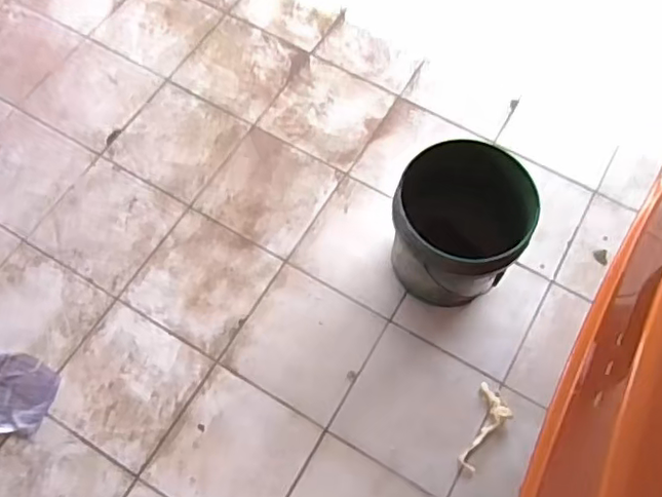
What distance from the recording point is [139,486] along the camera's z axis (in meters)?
1.343

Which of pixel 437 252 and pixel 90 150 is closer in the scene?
pixel 437 252

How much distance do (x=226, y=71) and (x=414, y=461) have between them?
46.85 inches

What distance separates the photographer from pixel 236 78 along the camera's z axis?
1.815 metres

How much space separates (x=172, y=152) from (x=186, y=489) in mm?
859

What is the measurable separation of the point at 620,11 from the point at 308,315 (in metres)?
1.379

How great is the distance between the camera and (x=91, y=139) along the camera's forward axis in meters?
1.695

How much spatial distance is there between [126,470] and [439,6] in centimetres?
165.3

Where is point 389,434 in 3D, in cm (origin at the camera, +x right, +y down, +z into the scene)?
(13.0, 41.5, 138.6)

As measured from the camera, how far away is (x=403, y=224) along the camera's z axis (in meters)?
1.287

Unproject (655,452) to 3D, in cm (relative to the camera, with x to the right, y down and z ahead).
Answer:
(39.0, 24.5, 74.9)

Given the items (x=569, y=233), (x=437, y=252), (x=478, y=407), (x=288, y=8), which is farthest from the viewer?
(x=288, y=8)

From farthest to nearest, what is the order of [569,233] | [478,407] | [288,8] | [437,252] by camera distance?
[288,8]
[569,233]
[478,407]
[437,252]

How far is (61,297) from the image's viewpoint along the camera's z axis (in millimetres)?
1502

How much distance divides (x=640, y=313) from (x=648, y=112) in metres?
1.084

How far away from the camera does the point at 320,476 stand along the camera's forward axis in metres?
1.353

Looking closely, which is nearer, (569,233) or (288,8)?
(569,233)

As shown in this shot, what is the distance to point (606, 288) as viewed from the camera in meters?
1.159

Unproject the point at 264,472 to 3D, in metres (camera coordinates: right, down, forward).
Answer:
(-0.146, 0.490, 1.360)

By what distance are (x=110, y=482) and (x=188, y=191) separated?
727 millimetres

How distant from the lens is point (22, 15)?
1.857 meters

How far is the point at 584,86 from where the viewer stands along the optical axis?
1.831 metres
